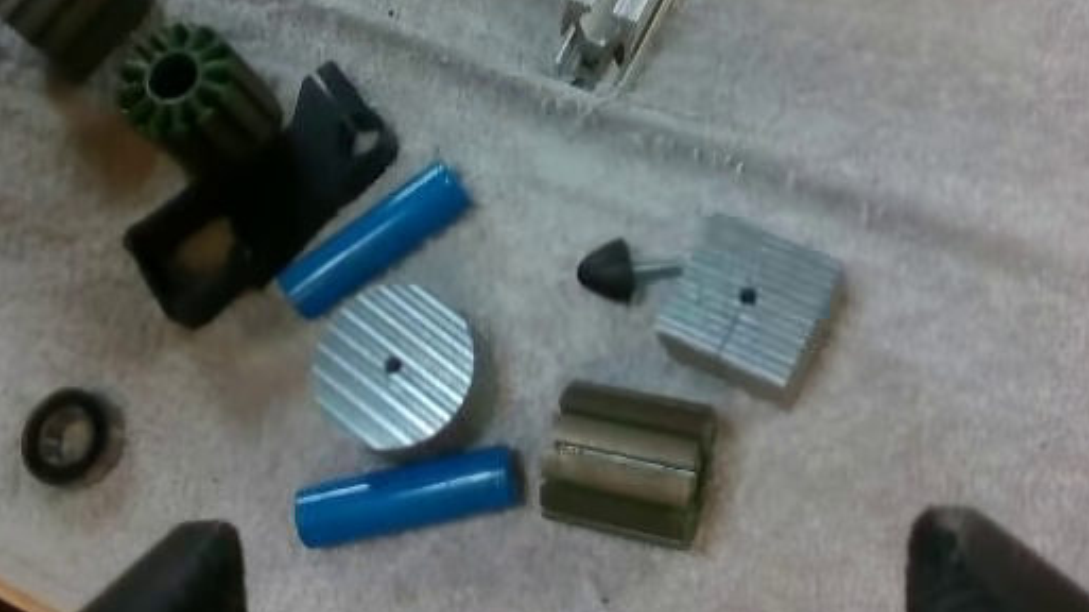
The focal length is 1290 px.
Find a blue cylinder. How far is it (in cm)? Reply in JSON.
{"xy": [336, 513], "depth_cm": 36.9}
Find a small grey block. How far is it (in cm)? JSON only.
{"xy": [752, 302], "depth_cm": 35.3}
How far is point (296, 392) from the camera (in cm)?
40.2
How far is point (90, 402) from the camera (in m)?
0.410
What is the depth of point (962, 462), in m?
0.353
